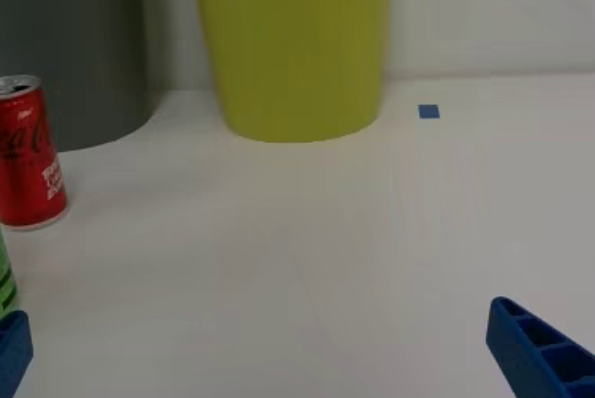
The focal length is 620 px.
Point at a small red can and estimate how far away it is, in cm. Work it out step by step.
Position in the image: (21, 164)
Edges: (0, 79), (36, 225)
Size in the image = √((36 − 0)² + (225 − 79)²) = 150 px
Actual size ≈ 11.1 cm
Depth = focal length × actual size / size in the image = 620 × 11.1 / 150 = 45.9 cm
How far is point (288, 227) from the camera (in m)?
0.435
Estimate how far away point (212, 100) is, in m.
0.703
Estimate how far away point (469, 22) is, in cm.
68.3
